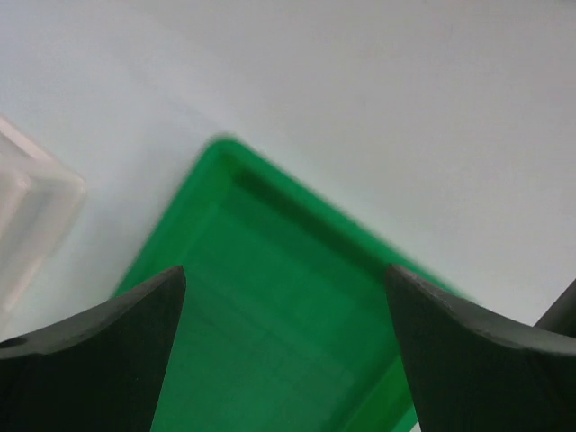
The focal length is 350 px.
**Question:** With the gripper held still, toward which side of the image should the white drawer box @ (27, 217) be moved to come in line with it?
**Answer:** Right.

**Question:** The green tray @ (271, 298) doesn't move. Which way, right or left, does the white drawer box @ (27, 217) need to travel in the image to reach it?
**Answer:** Right.

**Question:** Looking at this image, if the gripper moves 200 millimetres forward, will the fingertips travel beyond the green tray @ (271, 298)?
**Answer:** Yes.

**Question:** To place the white drawer box @ (27, 217) at the green tray @ (271, 298), would a person move it down or up in the picture?
**Answer:** Down.

